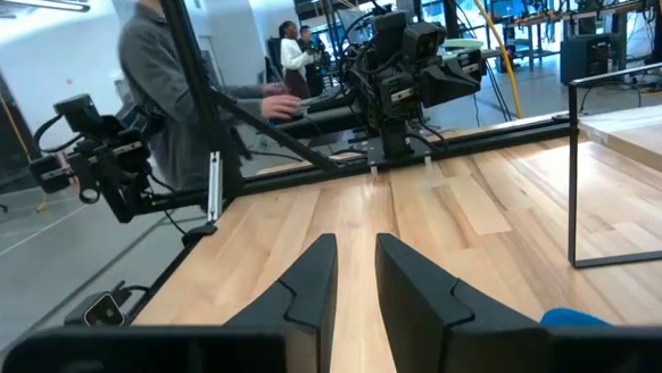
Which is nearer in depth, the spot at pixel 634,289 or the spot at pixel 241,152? spot at pixel 634,289
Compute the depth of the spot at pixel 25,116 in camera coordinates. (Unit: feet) 13.8
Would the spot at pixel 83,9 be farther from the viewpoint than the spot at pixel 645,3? yes
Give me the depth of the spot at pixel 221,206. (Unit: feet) 2.4
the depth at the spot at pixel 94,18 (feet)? 15.0
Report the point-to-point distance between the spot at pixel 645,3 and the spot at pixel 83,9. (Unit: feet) 20.4
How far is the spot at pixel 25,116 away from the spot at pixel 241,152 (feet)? 15.6
